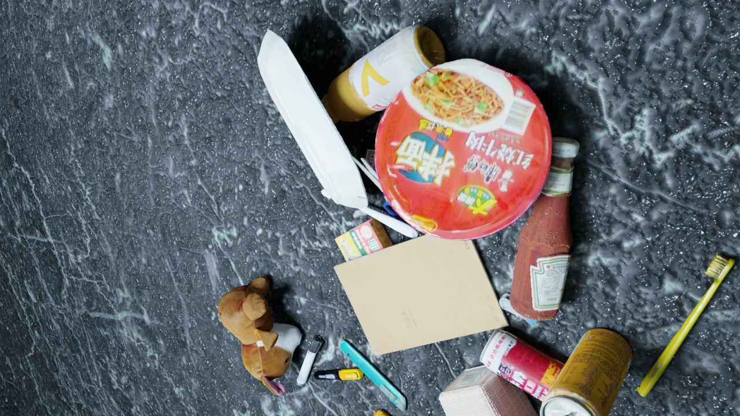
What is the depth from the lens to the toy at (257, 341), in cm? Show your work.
Opposite edges: (230, 290), (284, 393)
Real size across the view ≈ 20.8 cm
Apparent size = √((284 - 230)² + (393 - 290)²) = 116 px
Focal length ≈ 530 px
Distance from the camera = focal length · real size / apparent size = 530 · 20.8 / 116 = 95.0 cm
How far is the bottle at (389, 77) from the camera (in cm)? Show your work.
Opposite edges: (330, 116), (436, 35)
Real size across the view ≈ 16.6 cm
Apparent size = √((436 - 330)² + (116 - 35)²) = 133 px
Distance from the camera = focal length · real size / apparent size = 530 · 16.6 / 133 = 66.2 cm
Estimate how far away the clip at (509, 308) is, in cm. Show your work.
Opposite edges: (502, 295), (534, 325)
Real size across the view ≈ 5.5 cm
Apparent size = √((534 - 502)² + (325 - 295)²) = 44 px
Distance from the camera = focal length · real size / apparent size = 530 · 5.5 / 44 = 66.2 cm
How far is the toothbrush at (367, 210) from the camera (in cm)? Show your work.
Opposite edges: (323, 189), (418, 236)
Real size across the view ≈ 15.0 cm
Apparent size = √((418 - 323)² + (236 - 189)²) = 106 px
Distance from the camera = focal length · real size / apparent size = 530 · 15.0 / 106 = 75.0 cm
